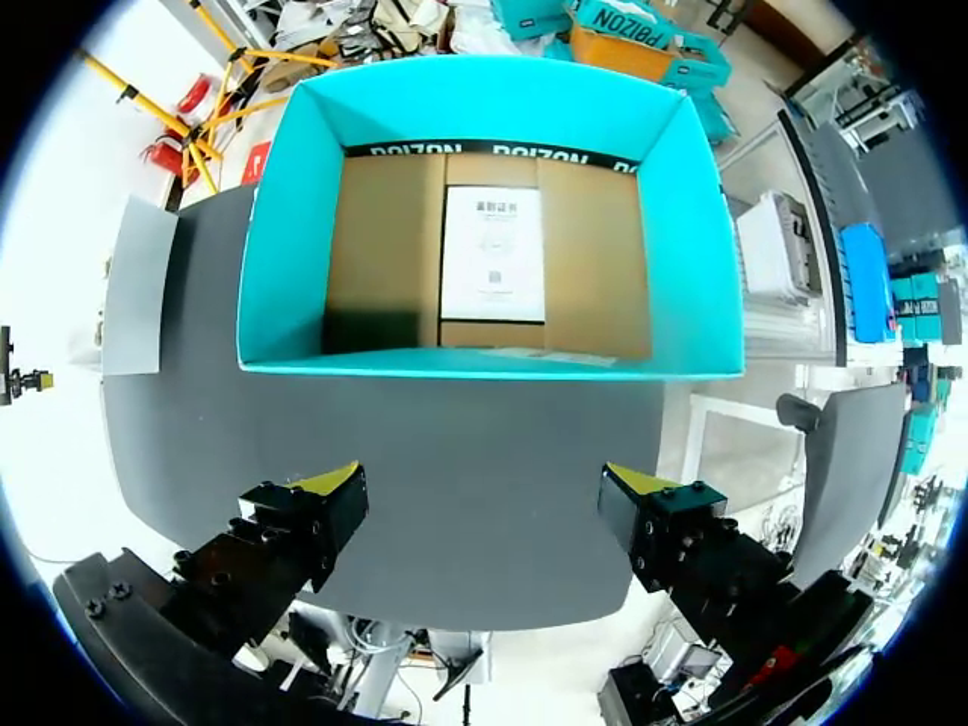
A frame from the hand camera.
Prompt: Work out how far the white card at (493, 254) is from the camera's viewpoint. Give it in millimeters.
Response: 347 millimeters

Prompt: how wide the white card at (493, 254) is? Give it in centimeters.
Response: 11.5 centimeters

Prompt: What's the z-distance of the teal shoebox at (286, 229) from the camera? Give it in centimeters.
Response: 24.0 centimeters

